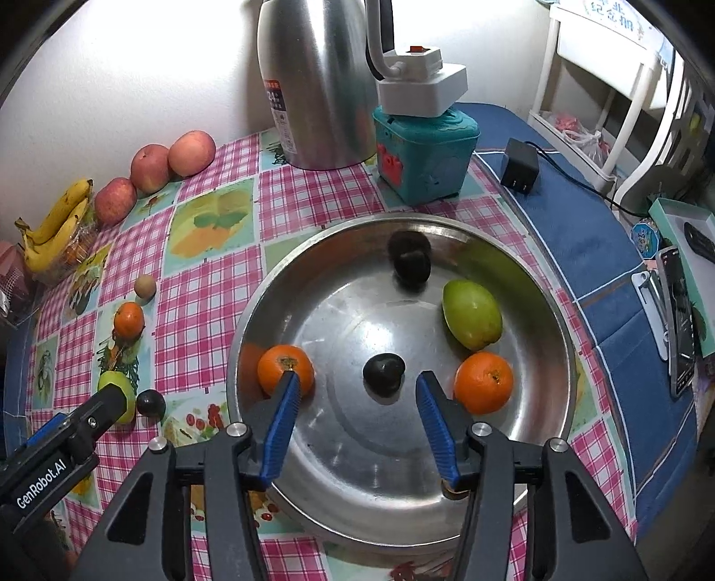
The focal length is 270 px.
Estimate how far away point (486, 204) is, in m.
0.25
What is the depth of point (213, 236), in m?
0.25
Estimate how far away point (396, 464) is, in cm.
15.8
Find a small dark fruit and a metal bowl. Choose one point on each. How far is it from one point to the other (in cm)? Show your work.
Small dark fruit: pixel (383, 372), depth ≈ 16.7 cm
Metal bowl: pixel (358, 481), depth ≈ 15.4 cm
Gap in the image plane ≈ 7.5 cm
Depth gap = 16.7 − 15.4 = 1.3 cm
Total distance = √(gap in the image plane² + depth gap²) = √(7.5² + 1.3²) = 7.6 cm
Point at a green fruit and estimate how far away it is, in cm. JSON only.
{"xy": [473, 315], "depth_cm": 16.5}
